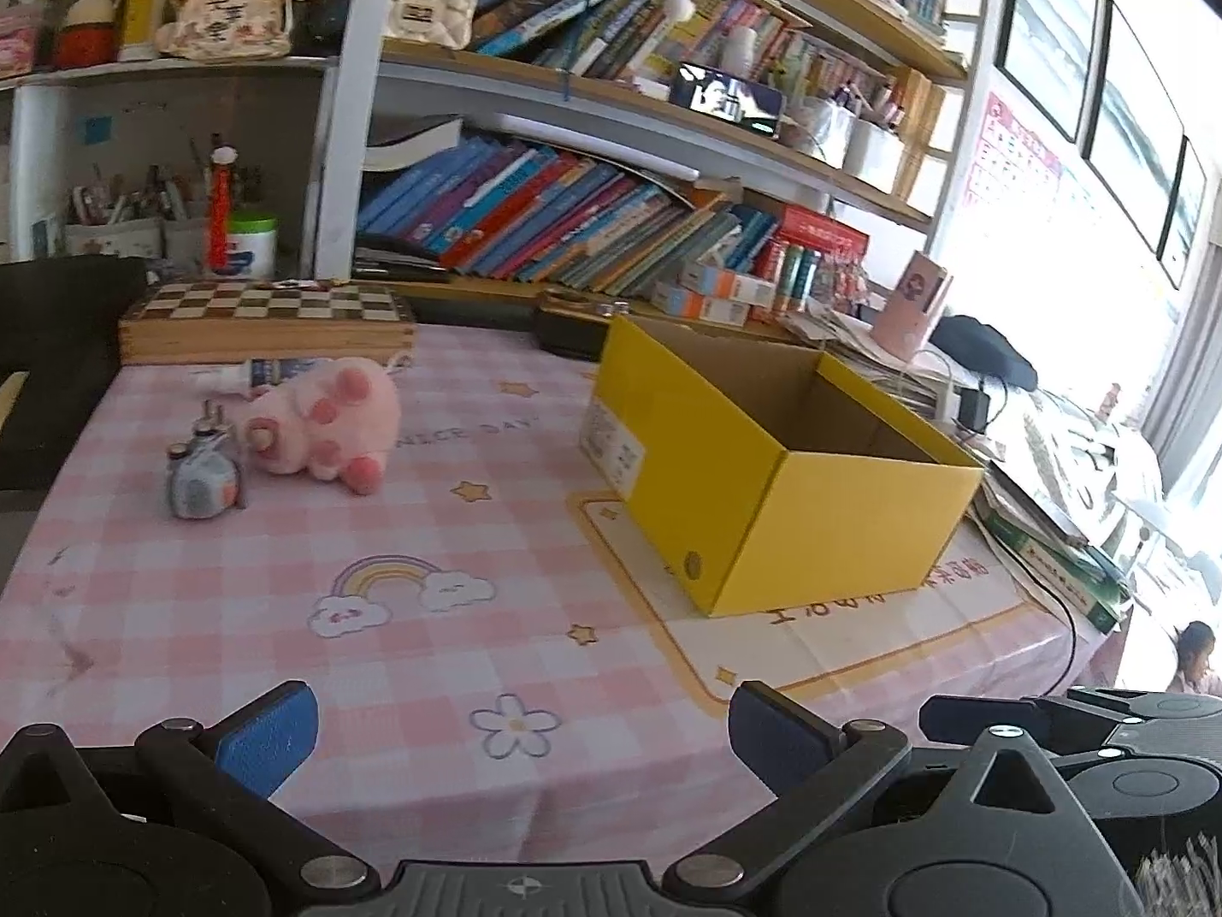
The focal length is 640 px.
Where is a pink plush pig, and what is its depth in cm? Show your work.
Position in the image: (332, 423)
Edge pixels: (309, 471), (337, 359)
Size in the image = sqrt((337 - 309)^2 + (471 - 359)^2) = 115 px
Actual size ≈ 7.4 cm
Distance = focal length * actual size / size in the image = 640 * 7.4 / 115 = 41.2 cm
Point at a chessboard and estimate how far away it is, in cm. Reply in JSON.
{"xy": [185, 322], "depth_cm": 50.1}
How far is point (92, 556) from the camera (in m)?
0.31
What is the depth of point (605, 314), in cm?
69.3
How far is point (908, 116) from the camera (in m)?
0.74
